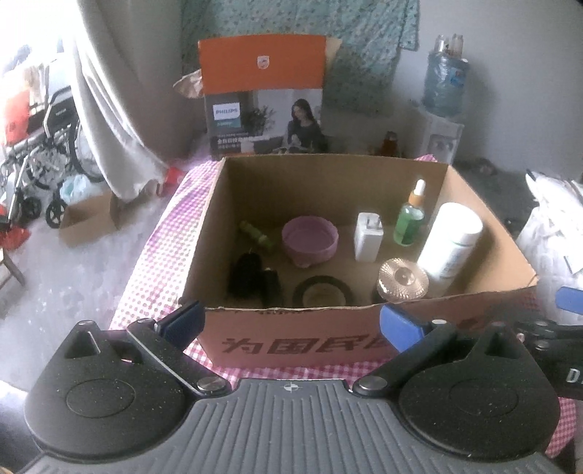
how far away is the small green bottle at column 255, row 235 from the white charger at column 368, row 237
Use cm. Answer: It comes to 14.0 cm.
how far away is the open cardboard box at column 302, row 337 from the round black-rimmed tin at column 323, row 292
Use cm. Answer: It comes to 10.2 cm.
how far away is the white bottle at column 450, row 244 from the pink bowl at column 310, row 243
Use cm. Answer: It comes to 16.6 cm.
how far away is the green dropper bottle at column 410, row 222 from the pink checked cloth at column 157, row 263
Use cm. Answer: It comes to 33.1 cm.
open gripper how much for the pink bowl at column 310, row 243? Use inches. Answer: My estimate is 2.8 in.
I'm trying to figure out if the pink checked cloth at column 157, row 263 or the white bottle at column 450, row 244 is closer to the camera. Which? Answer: The white bottle is nearer.
